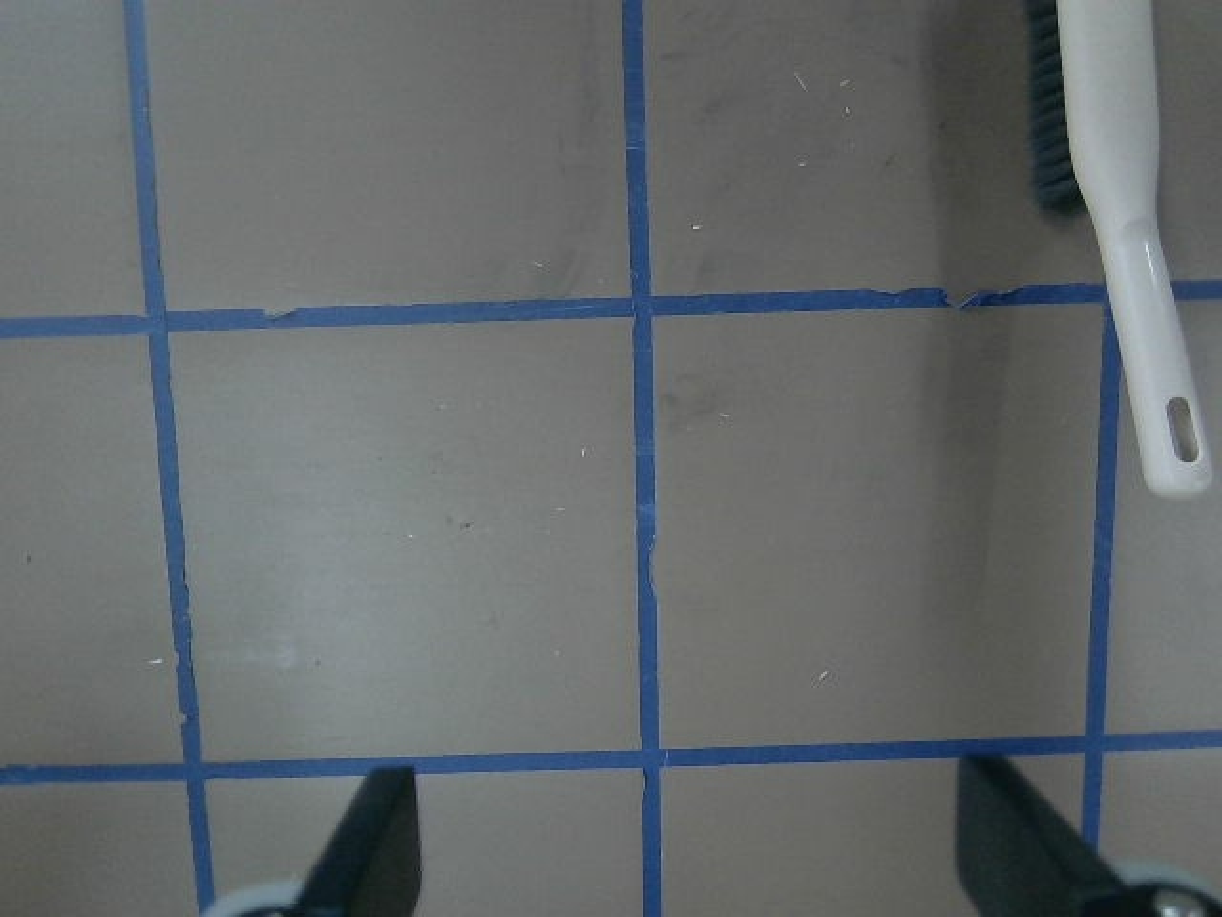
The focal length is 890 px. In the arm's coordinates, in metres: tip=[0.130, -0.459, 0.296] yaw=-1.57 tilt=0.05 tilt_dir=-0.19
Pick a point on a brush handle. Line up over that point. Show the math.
Brush handle: pixel (1104, 33)
Where the gripper would land: (638, 542)
Gap right in the image ≈ 0.204 m
Gap up in the image ≈ 0.224 m
Image right, in the arm's axes = (cos(yaw), sin(yaw)) = (cos(-1.57), sin(-1.57)) = (0.001, -1.000)
Image up, in the arm's axes = (-sin(yaw), cos(yaw)) = (1.000, 0.001)
Move = gap right * image right + gap up * image up = 0.204 * (0.001, -1.000) + 0.224 * (1.000, 0.001) = (0.224, -0.204) m
Goal = tip + move = (0.130, -0.459) + (0.224, -0.204) = (0.354, -0.663) m
Distance to move = sqrt(0.224^2 + (-0.204)^2) = 0.303 m
Lined up before the move (within 0.02 m)? 0.303 >= 0.02, so no
